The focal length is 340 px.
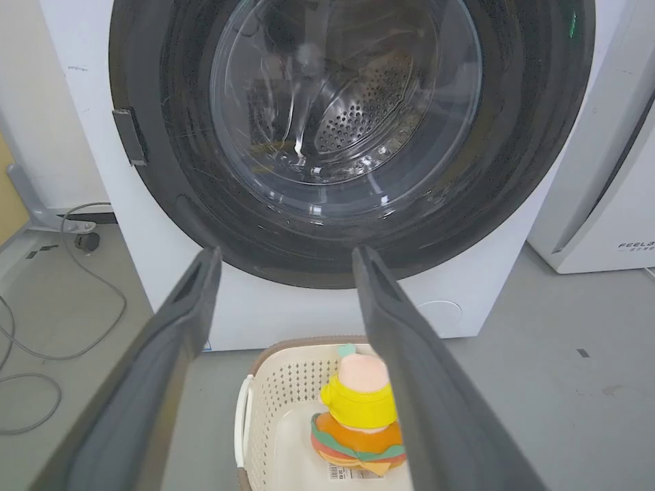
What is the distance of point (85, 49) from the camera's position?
0.309m

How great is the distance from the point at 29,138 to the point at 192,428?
89.6cm

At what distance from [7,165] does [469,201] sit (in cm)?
112.6

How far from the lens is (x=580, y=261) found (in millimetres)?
859

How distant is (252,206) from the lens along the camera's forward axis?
0.433 m

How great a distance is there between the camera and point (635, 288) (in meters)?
0.865

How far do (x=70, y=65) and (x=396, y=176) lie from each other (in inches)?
16.05

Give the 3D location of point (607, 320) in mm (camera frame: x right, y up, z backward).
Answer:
(621, -166, -786)

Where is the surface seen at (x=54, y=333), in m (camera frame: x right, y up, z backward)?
(-0.616, -0.200, -0.689)

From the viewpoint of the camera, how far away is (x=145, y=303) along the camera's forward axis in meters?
0.765

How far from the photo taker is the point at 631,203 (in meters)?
0.740

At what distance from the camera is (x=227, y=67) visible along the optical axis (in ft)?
1.177

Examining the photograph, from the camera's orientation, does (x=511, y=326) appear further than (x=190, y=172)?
Yes

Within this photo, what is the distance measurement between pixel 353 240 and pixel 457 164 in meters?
0.160

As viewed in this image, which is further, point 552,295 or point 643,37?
point 552,295

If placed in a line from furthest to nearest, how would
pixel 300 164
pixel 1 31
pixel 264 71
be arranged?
1. pixel 1 31
2. pixel 300 164
3. pixel 264 71

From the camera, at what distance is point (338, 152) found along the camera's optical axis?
0.459 metres

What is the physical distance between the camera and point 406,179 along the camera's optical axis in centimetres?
46.9

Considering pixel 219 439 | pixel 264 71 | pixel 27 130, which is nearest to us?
pixel 264 71

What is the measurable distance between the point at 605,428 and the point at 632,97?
598mm

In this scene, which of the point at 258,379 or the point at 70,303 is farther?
the point at 70,303

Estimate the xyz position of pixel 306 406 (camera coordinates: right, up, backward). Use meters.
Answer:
(-0.038, -0.278, -0.583)

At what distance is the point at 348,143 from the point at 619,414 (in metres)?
0.671
